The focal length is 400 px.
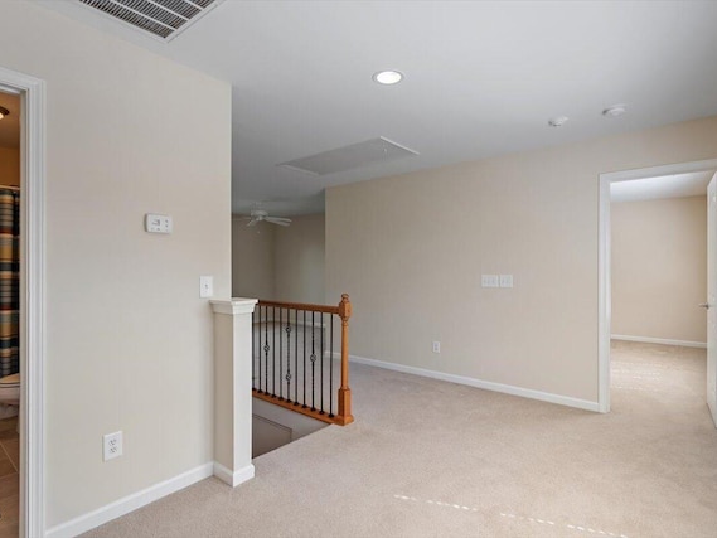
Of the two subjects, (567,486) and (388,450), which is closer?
(567,486)

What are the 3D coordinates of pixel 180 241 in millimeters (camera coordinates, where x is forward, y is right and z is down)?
(2288, -1015, -159)

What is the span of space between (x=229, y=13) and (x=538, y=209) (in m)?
3.17

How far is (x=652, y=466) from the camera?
2534 mm

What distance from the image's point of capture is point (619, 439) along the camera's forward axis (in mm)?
2955

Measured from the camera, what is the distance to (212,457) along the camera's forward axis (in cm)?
244

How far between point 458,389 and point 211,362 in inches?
106

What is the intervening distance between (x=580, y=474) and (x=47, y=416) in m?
2.90

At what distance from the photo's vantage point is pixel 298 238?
31.1 ft

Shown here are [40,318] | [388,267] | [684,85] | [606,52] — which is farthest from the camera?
[388,267]

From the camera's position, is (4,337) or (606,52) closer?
(606,52)

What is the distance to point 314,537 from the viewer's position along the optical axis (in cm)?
188

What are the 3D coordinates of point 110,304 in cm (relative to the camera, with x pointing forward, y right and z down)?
(201, -124, 18)

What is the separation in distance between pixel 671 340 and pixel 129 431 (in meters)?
7.76

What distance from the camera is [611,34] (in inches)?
77.8

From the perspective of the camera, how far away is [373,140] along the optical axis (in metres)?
3.58

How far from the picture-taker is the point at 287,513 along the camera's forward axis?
2.06 m

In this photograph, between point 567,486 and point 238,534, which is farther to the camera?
point 567,486

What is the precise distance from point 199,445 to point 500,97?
295 centimetres

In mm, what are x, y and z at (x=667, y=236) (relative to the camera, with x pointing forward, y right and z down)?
(6579, 5109, -543)

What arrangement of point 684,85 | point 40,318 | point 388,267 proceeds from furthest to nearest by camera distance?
1. point 388,267
2. point 684,85
3. point 40,318

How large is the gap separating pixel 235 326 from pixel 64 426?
2.92 ft

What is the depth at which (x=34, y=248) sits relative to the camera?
1.75 metres
